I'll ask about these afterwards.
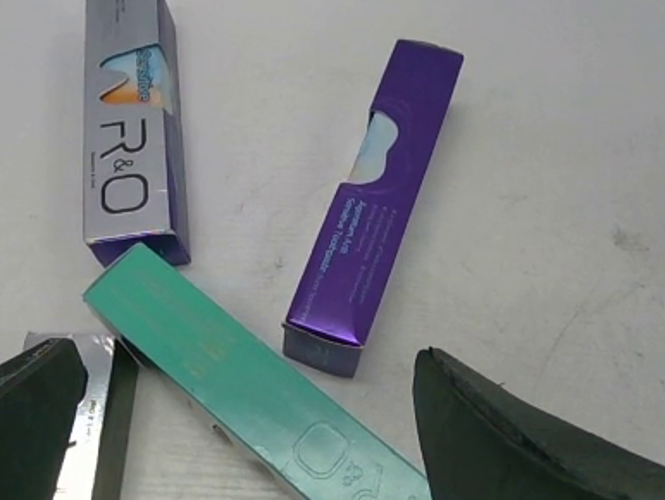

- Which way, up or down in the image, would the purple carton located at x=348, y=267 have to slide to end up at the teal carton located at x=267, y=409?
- down
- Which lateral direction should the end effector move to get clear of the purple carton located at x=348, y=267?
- left
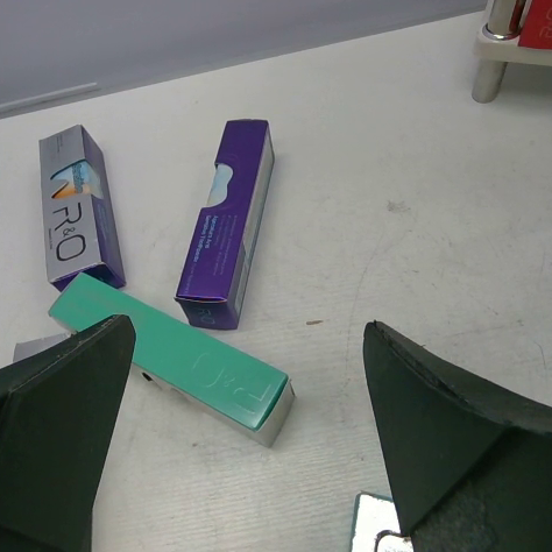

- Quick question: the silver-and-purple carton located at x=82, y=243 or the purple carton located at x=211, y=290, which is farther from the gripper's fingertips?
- the silver-and-purple carton
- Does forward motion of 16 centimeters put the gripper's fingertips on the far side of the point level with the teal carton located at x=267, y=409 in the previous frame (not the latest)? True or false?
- true
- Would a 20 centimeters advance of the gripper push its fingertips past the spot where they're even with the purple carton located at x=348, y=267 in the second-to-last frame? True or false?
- true
